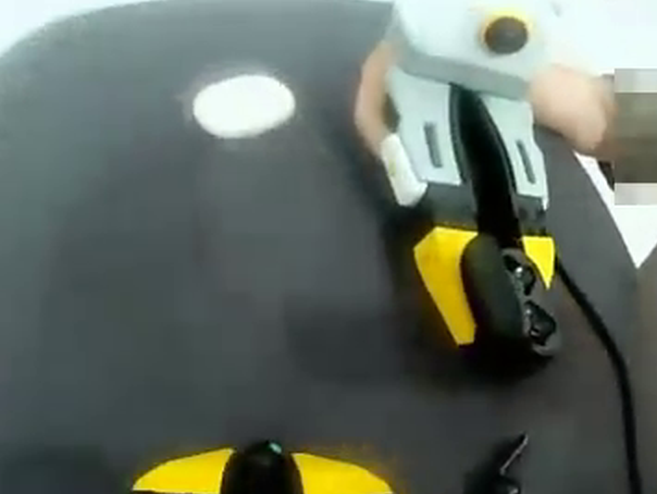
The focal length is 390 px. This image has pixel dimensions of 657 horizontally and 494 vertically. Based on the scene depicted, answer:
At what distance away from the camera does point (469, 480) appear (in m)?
0.123

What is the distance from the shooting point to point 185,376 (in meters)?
0.137

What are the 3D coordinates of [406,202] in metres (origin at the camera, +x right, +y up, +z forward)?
(0.035, 0.020, 0.173)

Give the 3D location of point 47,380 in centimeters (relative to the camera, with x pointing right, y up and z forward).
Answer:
(-11.5, -5.4, 12.4)

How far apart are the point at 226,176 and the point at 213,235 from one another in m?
0.044

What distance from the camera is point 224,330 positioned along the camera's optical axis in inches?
5.99

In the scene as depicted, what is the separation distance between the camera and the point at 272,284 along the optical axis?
0.555ft

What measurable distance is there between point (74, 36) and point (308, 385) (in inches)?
20.67

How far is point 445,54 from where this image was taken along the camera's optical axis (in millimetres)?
164

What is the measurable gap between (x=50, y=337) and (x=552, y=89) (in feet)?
1.276

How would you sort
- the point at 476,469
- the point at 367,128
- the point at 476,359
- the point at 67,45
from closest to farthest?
the point at 476,469
the point at 476,359
the point at 367,128
the point at 67,45

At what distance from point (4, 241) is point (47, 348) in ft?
0.279

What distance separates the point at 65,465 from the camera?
0.343ft

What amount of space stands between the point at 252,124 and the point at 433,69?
0.110 metres

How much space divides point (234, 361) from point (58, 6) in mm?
681

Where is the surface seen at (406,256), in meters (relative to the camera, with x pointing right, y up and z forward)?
(0.038, -0.004, 0.188)

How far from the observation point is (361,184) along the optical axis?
21.8cm

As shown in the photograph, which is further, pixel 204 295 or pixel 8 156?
pixel 8 156

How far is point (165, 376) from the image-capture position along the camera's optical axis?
0.446 ft

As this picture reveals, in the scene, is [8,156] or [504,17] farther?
[8,156]

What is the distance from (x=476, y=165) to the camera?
188 millimetres

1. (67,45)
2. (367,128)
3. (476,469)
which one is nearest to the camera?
(476,469)

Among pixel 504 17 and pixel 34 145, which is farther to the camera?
pixel 34 145
